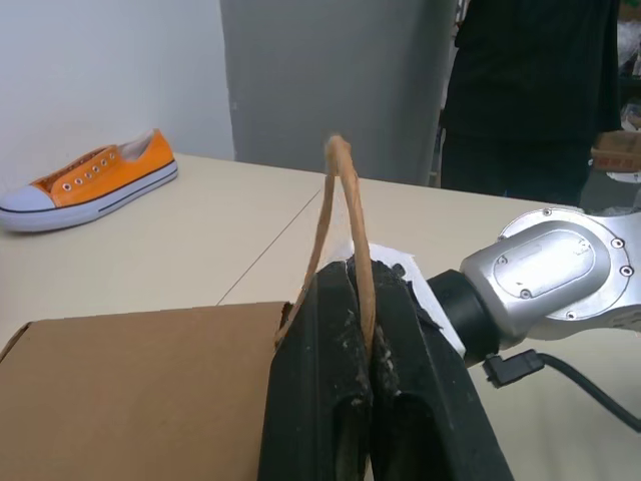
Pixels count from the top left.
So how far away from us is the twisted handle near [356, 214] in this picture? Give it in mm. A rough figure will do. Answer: Roughly 73 millimeters from the viewpoint.
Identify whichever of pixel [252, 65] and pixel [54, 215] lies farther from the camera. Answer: Pixel [252, 65] is further away.
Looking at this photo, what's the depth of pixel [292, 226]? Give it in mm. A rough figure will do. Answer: Roughly 503 millimeters from the viewpoint.
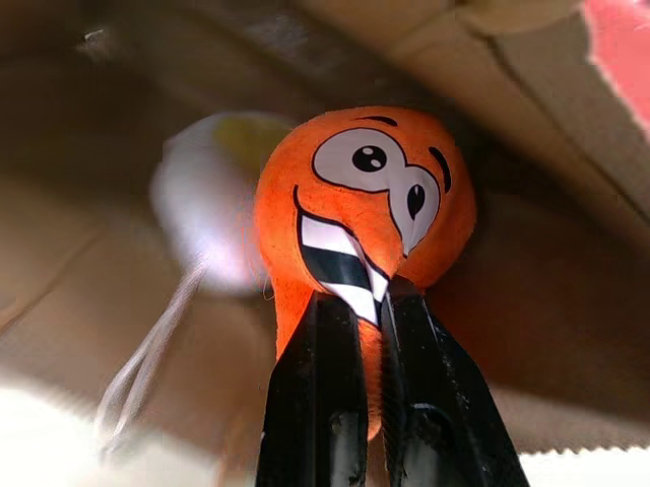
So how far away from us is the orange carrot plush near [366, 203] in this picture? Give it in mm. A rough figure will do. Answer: Roughly 85 millimeters from the viewpoint.
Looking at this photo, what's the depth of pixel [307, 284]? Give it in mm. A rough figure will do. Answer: Roughly 84 millimeters from the viewpoint.
